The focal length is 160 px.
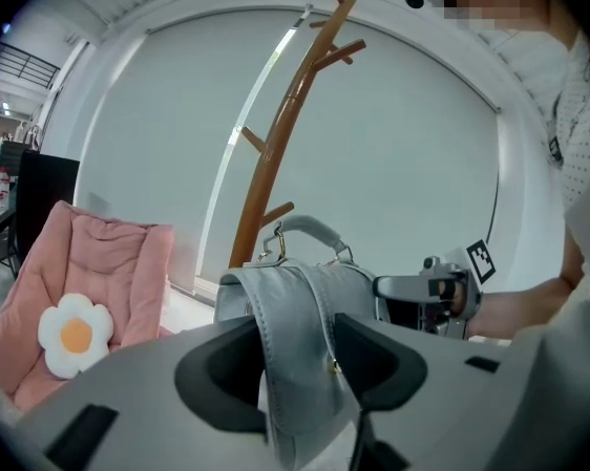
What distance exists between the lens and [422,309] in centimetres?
17.6

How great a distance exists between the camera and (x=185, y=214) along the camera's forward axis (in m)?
0.715

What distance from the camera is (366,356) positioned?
7.3cm

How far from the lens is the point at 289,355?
94mm

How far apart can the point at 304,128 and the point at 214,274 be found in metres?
0.832

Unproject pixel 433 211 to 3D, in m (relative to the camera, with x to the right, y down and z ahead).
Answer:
(0.734, -0.133, 0.678)

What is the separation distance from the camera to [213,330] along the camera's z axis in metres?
0.074

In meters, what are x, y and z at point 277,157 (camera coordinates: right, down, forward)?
(-0.025, -0.112, 0.215)

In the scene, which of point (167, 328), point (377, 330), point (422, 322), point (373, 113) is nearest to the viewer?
point (377, 330)

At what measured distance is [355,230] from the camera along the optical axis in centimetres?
70.3

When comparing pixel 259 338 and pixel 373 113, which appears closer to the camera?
pixel 259 338

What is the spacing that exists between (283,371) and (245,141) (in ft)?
2.708

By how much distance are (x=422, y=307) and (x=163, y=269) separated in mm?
787

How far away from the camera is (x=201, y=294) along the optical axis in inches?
29.92

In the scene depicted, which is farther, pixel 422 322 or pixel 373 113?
pixel 373 113

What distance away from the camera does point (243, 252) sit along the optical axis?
8.89 inches

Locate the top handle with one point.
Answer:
(308,226)

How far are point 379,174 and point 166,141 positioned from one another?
3.776ft
